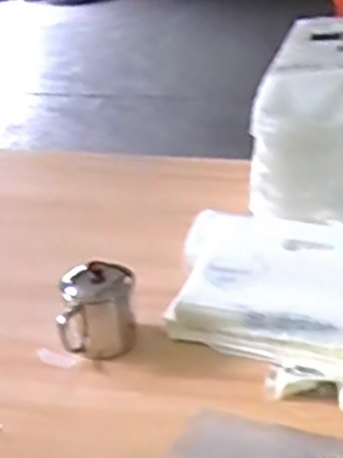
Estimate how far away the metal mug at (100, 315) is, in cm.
88.7
